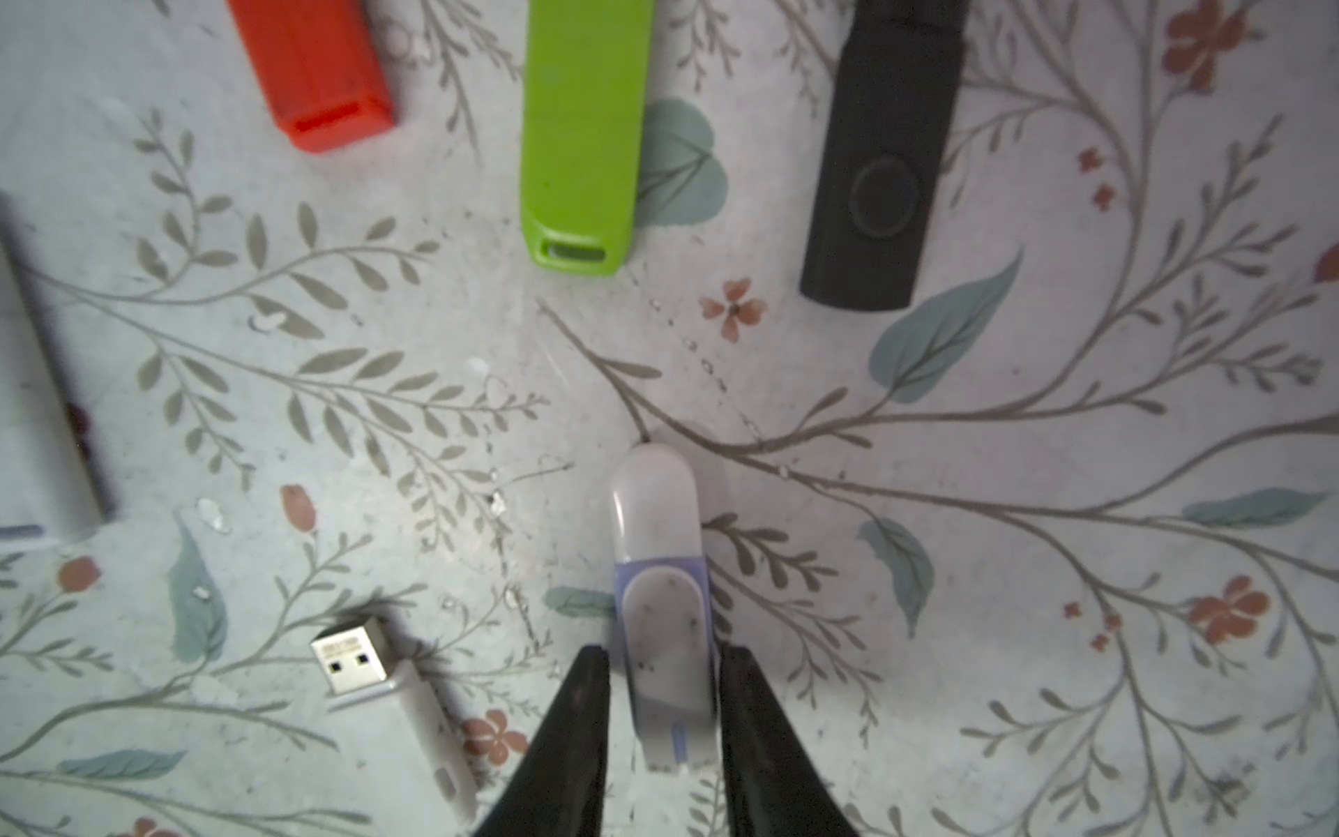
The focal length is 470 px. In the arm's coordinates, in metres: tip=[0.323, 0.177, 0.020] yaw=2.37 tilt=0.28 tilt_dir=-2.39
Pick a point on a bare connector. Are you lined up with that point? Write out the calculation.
Bare connector: pixel (352, 659)
Where the gripper would land: (667, 677)
Offset right in the image ~ -0.064 m
Offset up in the image ~ 0.003 m
Image right, in the arm's axes = (cos(yaw), sin(yaw)) = (cos(2.37), sin(2.37)) = (-0.717, 0.697)
Image up, in the arm's axes = (-sin(yaw), cos(yaw)) = (-0.697, -0.717)
Move = offset right * image right + offset up * image up = -0.064 * (-0.717, 0.697) + 0.003 * (-0.697, -0.717) = (0.044, -0.047) m
Target = tip + move = (0.323, 0.177) + (0.044, -0.047) = (0.367, 0.130) m
Length of the move = sqrt(0.044**2 + (-0.047)**2) = 0.064 m
Lined up (within 0.02 m)? 0.064 >= 0.02, so no
